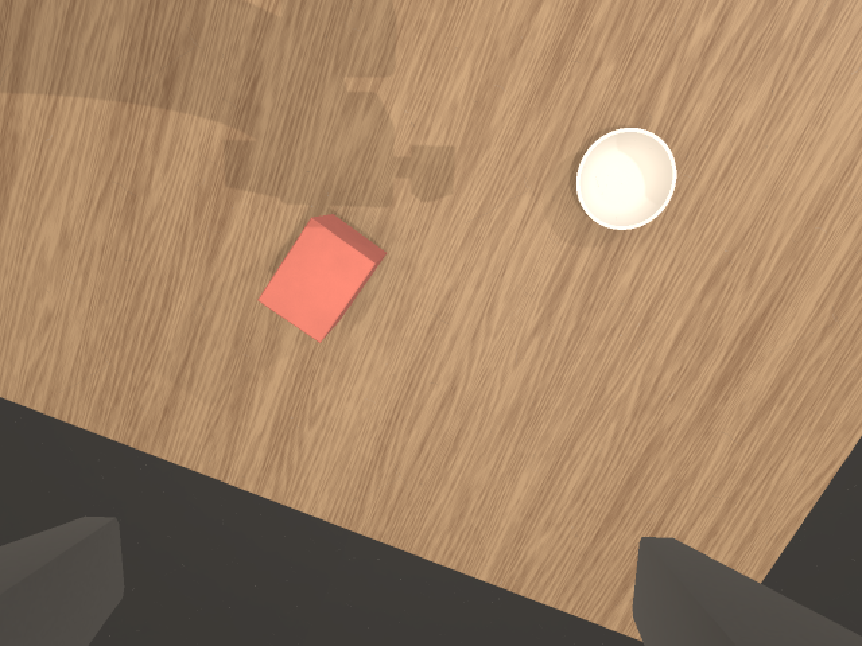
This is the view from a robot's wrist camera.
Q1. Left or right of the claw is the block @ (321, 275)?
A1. left

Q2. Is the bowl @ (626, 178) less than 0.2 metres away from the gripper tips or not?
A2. nope

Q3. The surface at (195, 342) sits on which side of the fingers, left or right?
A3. left

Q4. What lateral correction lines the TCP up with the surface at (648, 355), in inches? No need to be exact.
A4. right 8 inches

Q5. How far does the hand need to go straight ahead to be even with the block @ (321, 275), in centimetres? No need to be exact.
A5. 29 centimetres

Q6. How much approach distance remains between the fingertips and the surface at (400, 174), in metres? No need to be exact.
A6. 0.36 metres

